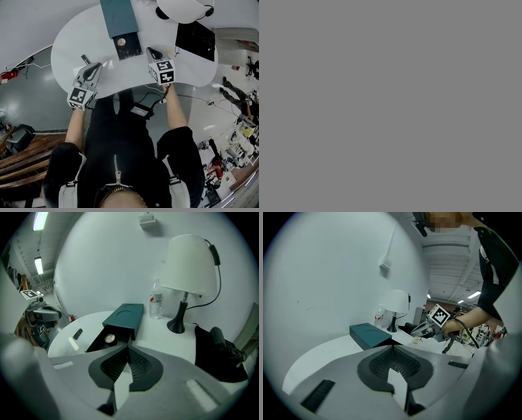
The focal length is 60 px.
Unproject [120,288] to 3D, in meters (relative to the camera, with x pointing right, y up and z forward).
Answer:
(-0.050, 0.183, 0.410)

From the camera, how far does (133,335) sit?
0.23 meters

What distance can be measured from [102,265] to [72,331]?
0.53 meters

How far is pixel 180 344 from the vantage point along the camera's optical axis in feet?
0.60

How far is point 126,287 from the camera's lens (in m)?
0.39

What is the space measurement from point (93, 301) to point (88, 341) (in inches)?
20.63

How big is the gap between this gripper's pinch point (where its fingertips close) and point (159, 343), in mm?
180

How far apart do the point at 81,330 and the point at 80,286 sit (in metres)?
0.67

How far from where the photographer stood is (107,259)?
0.34 meters

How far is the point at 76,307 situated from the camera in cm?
107.3

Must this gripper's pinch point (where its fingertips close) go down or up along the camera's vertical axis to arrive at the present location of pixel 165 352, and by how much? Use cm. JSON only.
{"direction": "down", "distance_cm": 8.1}

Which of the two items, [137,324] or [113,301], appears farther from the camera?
[113,301]

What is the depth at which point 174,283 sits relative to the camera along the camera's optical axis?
0.13m

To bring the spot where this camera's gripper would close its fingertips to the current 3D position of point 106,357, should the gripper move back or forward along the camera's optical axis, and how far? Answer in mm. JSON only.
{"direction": "back", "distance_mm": 46}

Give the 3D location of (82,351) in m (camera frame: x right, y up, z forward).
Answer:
(-0.196, -0.162, 0.206)

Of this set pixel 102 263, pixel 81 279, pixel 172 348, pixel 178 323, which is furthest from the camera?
pixel 81 279

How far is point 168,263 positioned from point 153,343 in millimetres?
289

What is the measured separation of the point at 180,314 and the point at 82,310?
1249 mm

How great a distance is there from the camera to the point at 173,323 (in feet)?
0.82

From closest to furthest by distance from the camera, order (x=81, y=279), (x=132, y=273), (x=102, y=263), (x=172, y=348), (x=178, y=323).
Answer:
(x=172, y=348) < (x=178, y=323) < (x=132, y=273) < (x=102, y=263) < (x=81, y=279)

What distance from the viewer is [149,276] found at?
29.2 centimetres

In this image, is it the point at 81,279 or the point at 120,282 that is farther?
the point at 81,279

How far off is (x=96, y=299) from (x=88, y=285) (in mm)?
185

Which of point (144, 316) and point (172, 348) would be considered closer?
point (172, 348)

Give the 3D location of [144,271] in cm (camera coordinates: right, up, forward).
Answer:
(9.1, 23.8, 29.1)

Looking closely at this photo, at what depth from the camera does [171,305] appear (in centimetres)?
30.8

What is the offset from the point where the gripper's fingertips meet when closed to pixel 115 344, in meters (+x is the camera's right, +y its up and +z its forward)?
(-0.045, -0.072, 0.124)
